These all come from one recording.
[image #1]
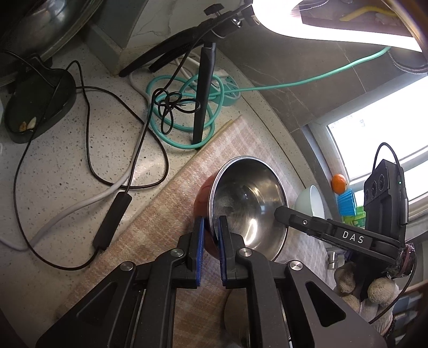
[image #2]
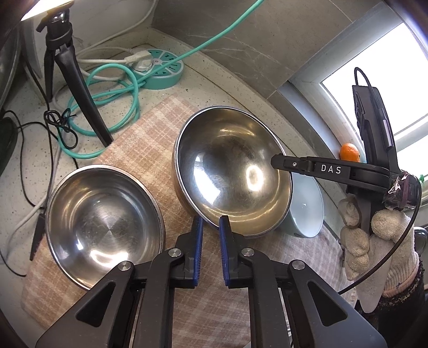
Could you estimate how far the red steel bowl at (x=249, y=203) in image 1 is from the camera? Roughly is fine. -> 185 mm
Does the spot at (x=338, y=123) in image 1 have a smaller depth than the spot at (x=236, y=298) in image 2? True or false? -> false
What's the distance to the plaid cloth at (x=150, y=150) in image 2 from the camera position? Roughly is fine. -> 198 mm
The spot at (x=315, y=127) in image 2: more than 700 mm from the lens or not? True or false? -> false
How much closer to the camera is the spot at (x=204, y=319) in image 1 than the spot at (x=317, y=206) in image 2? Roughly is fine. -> 85 mm
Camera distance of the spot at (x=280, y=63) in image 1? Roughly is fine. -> 323 mm
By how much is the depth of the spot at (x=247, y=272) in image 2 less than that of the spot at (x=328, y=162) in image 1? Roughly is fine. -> 456 mm
